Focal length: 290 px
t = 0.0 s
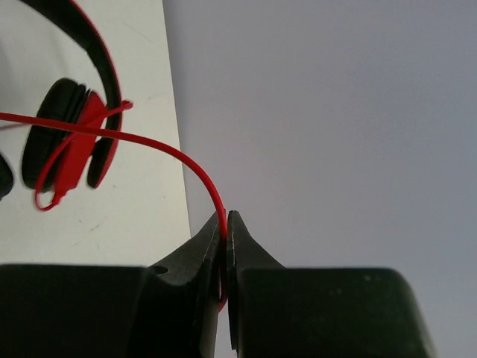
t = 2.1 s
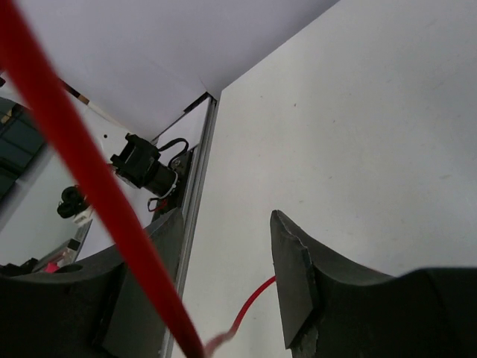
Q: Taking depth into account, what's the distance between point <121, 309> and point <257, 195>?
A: Around 36.0 cm
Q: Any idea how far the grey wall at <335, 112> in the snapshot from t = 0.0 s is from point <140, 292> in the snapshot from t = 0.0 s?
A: Around 47.0 cm
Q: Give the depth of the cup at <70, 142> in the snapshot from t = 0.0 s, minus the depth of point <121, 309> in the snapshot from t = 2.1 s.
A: 12.4 cm
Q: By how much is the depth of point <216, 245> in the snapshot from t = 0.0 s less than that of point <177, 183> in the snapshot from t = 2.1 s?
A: 50.8 cm
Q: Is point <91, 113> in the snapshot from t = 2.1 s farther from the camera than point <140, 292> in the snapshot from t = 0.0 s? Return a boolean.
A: True
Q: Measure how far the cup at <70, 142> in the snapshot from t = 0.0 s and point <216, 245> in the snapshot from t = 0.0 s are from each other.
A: Around 15.2 cm
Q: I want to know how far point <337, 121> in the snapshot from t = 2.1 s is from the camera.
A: Around 39.2 cm
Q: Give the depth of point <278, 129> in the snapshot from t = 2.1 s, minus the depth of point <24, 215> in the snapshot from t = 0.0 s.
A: 12.9 cm
